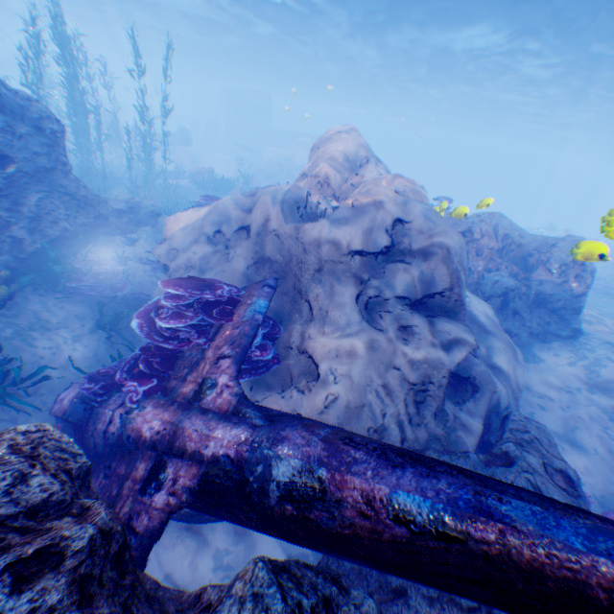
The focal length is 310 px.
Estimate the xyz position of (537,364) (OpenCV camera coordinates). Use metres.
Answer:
(6.61, 1.63, 8.79)

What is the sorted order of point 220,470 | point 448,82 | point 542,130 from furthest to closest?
point 542,130 > point 448,82 > point 220,470

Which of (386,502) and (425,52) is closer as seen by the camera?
(386,502)

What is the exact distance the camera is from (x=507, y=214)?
74.2 m

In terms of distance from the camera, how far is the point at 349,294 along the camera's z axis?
5.37 meters

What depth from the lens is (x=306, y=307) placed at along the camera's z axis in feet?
18.8

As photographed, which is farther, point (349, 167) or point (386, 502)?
point (349, 167)

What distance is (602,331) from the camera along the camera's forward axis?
415 inches

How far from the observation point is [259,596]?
60.9 inches

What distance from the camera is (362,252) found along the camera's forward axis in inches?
225

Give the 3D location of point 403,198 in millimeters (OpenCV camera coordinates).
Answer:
(1905, -2152, 6066)

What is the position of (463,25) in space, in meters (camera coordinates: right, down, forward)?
(9.26, -16.62, 18.12)

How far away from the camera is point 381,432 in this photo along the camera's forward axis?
4602 mm

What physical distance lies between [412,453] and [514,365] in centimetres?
614

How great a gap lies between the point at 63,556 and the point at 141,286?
8921 mm

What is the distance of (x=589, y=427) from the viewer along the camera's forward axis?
757 centimetres

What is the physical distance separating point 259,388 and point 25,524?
3561mm

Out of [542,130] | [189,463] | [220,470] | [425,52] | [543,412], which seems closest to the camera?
[220,470]

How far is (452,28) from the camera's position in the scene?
18.8m

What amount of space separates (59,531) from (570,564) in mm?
2720

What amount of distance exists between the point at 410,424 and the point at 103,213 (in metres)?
9.78

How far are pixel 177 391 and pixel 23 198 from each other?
6.84 metres

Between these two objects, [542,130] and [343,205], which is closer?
[343,205]
